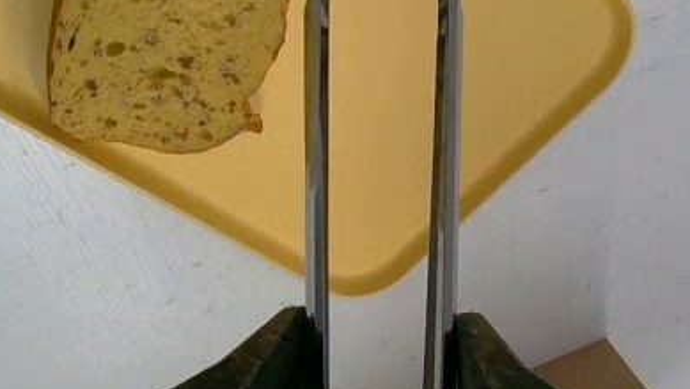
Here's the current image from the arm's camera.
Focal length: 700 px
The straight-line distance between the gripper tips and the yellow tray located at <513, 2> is 23.9 centimeters.
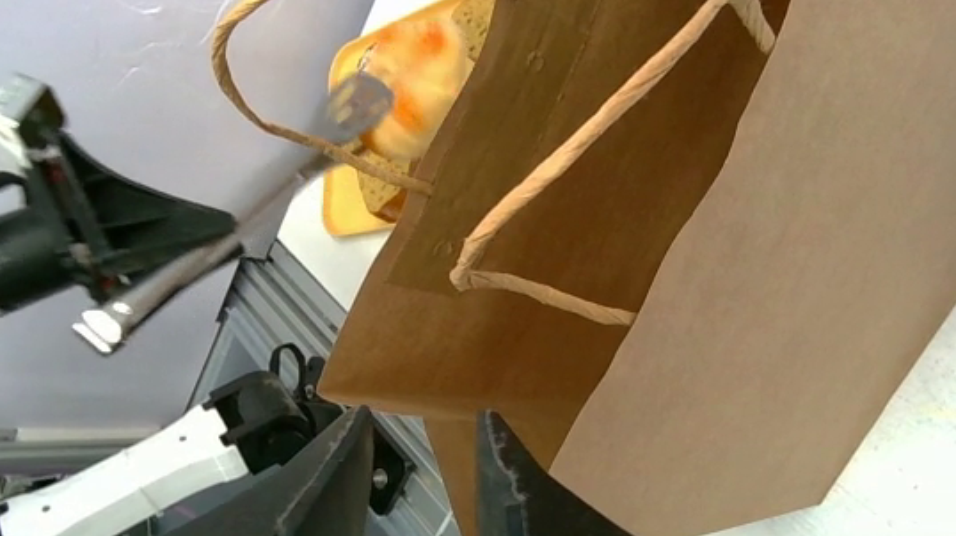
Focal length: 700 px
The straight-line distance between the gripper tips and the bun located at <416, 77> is 40.8 centimeters.
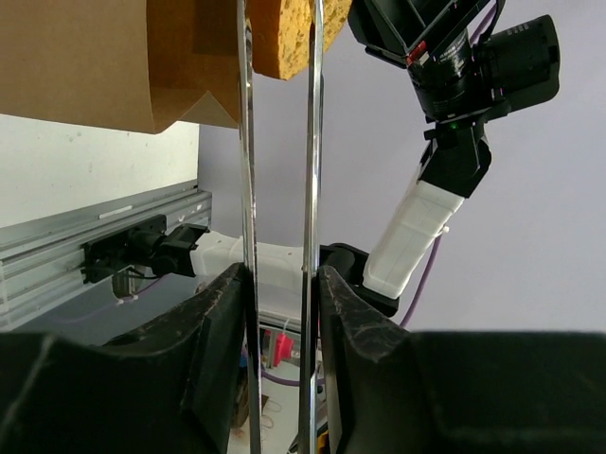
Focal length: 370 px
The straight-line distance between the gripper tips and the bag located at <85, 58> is 15.5 centimeters.
